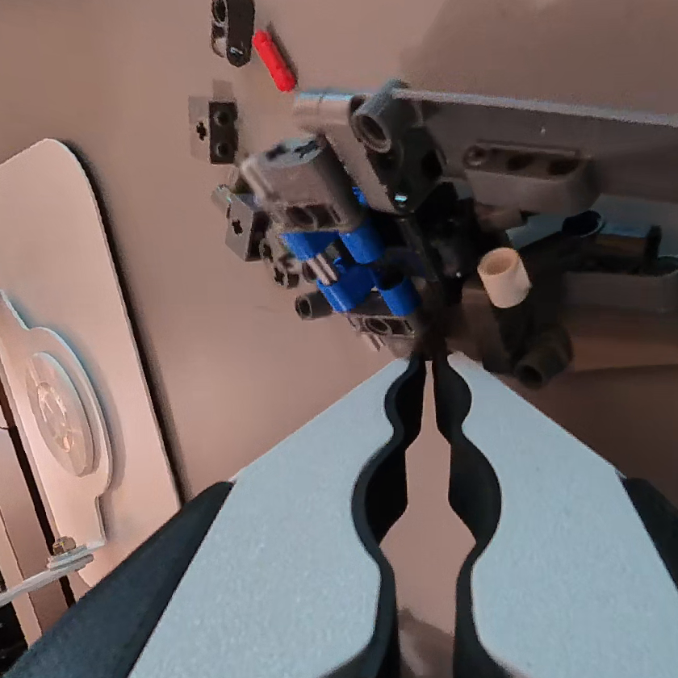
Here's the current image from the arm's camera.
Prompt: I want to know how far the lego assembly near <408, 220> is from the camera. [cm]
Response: 12.1

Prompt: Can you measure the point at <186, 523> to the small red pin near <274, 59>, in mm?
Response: 125

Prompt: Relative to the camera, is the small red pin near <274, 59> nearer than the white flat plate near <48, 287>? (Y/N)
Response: Y

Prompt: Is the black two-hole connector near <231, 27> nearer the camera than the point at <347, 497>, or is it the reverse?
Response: point at <347, 497>

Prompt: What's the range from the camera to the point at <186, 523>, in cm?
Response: 8.9

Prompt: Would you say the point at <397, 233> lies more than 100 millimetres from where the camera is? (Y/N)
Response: Y

